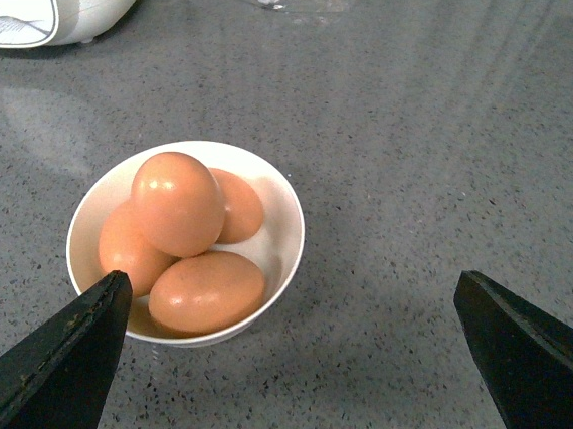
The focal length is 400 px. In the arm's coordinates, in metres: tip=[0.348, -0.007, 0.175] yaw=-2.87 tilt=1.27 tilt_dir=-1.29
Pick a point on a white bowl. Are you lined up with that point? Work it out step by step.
White bowl: at (295, 238)
Where the gripper would land if lowered straight down: (273, 410)
Gap right in the image ≈ 0.012 m
Gap up in the image ≈ 0.068 m
Image right, in the arm's axes = (cos(yaw), sin(yaw)) = (cos(-2.87), sin(-2.87)) = (-0.963, -0.268)
Image up, in the arm's axes = (-sin(yaw), cos(yaw)) = (0.268, -0.963)
Move = gap right * image right + gap up * image up = 0.012 * (-0.963, -0.268) + 0.068 * (0.268, -0.963) = (0.007, -0.069) m
New position = tip + move = (0.348, -0.007) + (0.007, -0.069) = (0.355, -0.076) m
Distance to move = sqrt(0.007^2 + (-0.069)^2) = 0.069 m
Lined up (within 0.02 m)? 0.069 >= 0.02, so no
